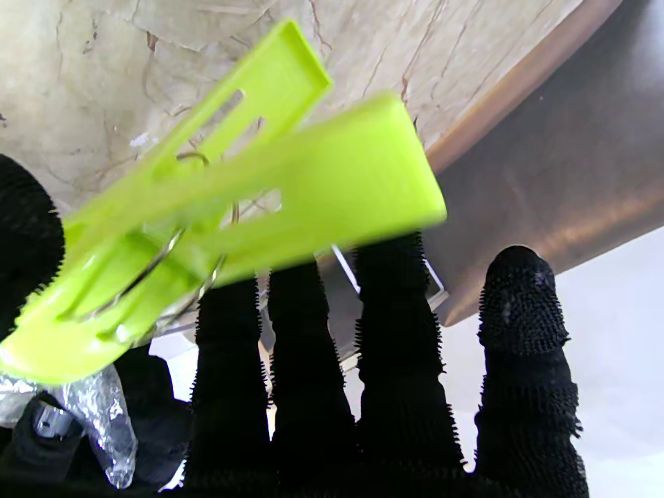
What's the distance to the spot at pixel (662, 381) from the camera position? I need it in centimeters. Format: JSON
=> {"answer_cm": 34.0}
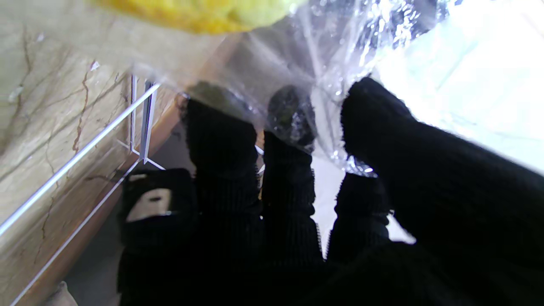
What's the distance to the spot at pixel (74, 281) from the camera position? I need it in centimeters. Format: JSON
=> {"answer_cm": 39.2}
